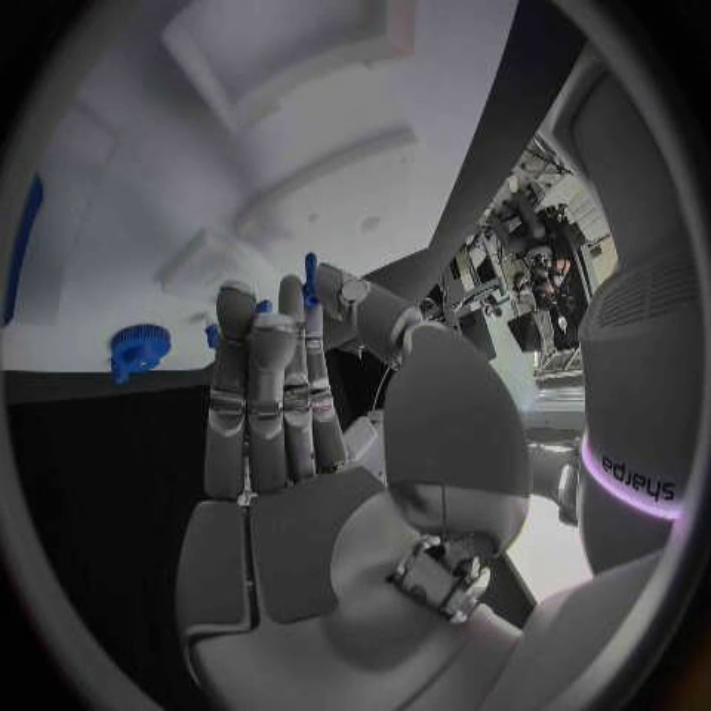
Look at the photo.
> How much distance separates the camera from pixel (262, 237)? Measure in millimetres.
~112 mm.
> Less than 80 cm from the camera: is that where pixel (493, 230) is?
No.
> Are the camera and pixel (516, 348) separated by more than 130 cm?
Yes.
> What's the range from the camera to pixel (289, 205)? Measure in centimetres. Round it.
~10 cm.
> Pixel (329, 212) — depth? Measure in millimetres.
~117 mm.
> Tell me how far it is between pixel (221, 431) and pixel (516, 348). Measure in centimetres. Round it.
~377 cm.
